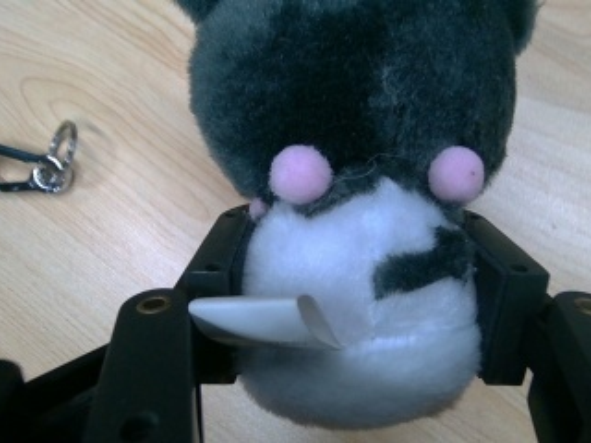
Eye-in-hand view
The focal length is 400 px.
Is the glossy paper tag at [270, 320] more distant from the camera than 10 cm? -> no
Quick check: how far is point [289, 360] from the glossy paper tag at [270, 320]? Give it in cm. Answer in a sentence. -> A straight line from point [289, 360] to the glossy paper tag at [270, 320] would be 1.2 cm long.
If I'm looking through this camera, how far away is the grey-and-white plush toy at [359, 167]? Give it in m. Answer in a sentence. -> The camera is separated from the grey-and-white plush toy at [359, 167] by 0.065 m.
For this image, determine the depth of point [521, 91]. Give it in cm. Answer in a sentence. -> From the viewpoint of this photo, point [521, 91] is 16.2 cm away.
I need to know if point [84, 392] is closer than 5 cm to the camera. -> no
